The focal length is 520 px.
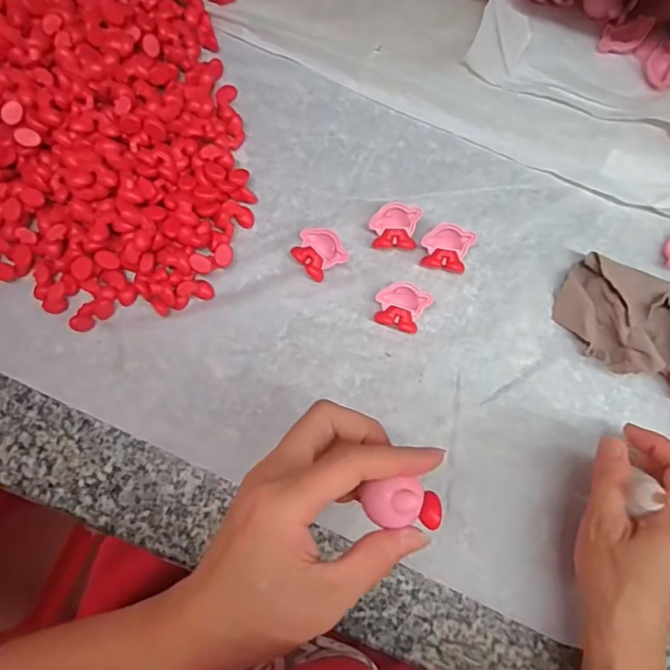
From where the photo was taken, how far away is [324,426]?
9.90 inches

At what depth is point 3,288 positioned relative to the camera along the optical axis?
0.38 metres

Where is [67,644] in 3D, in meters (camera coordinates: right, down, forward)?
(-0.132, 0.153, 0.259)

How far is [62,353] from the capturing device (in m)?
0.38

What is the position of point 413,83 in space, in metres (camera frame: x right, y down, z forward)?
(0.062, -0.200, 0.416)

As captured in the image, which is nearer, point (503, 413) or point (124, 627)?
point (124, 627)

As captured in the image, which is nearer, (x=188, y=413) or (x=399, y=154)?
(x=188, y=413)

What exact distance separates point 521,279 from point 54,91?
366mm

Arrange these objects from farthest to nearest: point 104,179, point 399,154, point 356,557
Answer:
point 399,154 > point 104,179 > point 356,557

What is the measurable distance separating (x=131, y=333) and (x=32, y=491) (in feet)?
0.41

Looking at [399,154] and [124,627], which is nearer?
[124,627]

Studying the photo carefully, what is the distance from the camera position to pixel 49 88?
37.7cm

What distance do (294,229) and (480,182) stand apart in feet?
0.49

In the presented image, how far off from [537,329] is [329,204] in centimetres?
18.2

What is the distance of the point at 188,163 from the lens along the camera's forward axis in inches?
15.13

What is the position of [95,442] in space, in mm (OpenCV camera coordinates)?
(-167, 75, 365)

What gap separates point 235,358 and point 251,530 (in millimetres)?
178

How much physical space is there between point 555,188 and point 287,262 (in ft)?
0.71

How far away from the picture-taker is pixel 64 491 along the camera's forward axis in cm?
35.8

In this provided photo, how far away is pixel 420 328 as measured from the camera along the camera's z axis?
1.254 ft

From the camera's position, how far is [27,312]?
0.38 m

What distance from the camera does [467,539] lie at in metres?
0.35

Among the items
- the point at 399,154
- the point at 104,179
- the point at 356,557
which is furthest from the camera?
the point at 399,154
